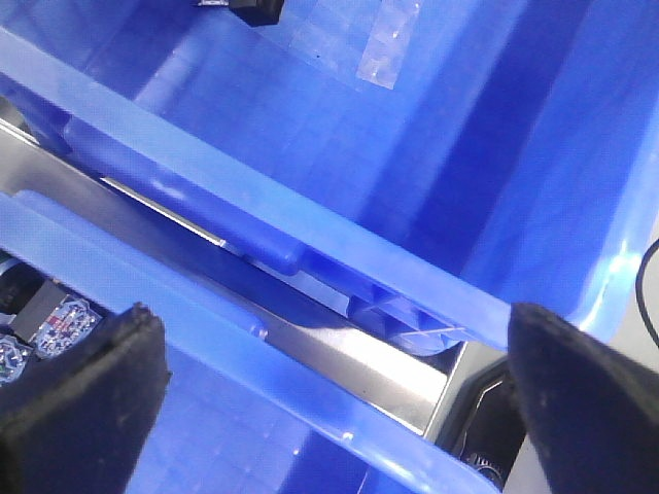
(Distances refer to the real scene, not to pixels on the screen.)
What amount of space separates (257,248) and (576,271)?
12.4cm

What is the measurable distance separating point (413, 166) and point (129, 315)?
294mm

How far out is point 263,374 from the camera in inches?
6.37

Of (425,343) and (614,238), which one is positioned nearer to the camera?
(614,238)

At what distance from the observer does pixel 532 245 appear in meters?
0.255

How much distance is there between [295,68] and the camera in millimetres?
376

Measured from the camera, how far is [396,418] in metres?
0.299

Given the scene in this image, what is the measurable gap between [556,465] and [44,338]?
27.4cm

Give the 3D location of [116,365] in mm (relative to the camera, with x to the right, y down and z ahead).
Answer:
(-34, 23, 81)

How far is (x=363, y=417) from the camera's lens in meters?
0.163

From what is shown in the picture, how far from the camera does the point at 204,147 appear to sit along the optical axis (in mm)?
180

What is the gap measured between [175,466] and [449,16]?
0.374 meters

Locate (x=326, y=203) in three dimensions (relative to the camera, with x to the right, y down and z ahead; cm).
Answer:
(-0.2, -1.5, 35.0)

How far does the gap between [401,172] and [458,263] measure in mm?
76

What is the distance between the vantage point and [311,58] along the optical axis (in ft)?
1.246

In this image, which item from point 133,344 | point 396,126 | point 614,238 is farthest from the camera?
point 396,126

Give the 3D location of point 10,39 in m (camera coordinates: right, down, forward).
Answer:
(-0.114, -0.066, 0.182)

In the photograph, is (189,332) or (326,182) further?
(326,182)

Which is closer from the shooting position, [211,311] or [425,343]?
[211,311]

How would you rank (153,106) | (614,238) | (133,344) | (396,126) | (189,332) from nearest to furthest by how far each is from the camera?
(133,344) < (189,332) < (614,238) < (153,106) < (396,126)

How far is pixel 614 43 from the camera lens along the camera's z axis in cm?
31.0

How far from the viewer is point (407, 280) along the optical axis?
17.5 cm

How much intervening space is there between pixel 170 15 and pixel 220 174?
0.801ft
